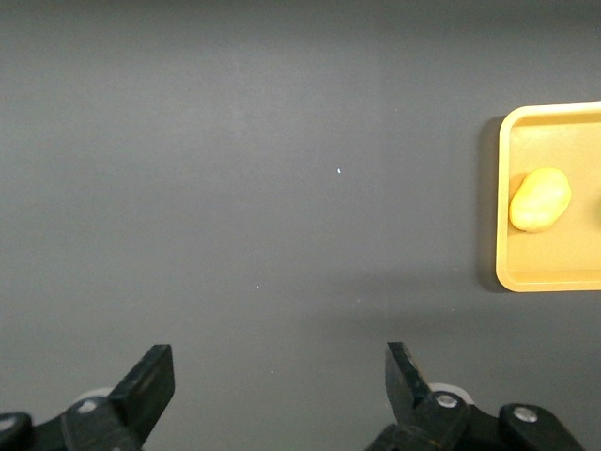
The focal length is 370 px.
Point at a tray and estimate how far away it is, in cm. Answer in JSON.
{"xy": [558, 258], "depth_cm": 54.5}
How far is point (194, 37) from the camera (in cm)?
53.3
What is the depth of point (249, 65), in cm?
53.4
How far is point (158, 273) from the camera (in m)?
0.583
